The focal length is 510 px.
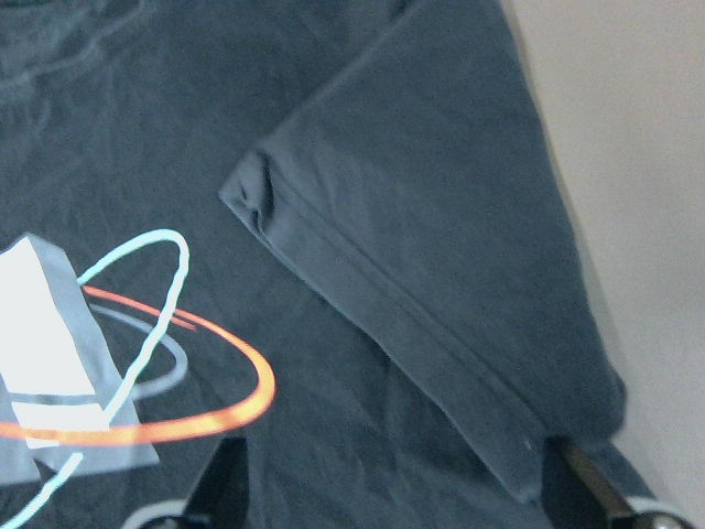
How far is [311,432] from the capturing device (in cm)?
20.8

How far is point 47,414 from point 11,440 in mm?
18

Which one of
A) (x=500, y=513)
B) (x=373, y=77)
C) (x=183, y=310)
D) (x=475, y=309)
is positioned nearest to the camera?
(x=500, y=513)

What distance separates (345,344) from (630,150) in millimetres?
165

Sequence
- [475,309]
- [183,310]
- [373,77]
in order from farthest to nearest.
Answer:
[373,77] → [183,310] → [475,309]

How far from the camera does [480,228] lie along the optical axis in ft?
0.746

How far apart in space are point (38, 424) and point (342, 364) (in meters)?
0.135

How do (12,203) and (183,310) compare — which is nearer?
(183,310)

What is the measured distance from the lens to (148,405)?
221 mm

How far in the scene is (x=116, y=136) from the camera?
278 mm

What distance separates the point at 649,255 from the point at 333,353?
0.145m

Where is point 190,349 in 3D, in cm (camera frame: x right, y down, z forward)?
(-7.4, 3.9, 23.0)

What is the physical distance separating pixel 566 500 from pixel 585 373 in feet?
0.287

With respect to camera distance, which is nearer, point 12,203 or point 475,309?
point 475,309

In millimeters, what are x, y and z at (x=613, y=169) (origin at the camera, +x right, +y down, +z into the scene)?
(123, -44, 242)

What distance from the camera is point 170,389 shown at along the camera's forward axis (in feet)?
0.732

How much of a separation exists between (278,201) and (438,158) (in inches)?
3.14

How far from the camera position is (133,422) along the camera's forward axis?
21.8cm

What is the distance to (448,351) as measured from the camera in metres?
0.209

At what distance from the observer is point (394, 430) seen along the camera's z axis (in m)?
0.203

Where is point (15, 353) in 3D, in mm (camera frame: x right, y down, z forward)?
(-157, 42, 236)

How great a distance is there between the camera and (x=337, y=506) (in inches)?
7.59

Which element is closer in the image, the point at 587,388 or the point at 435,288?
the point at 587,388
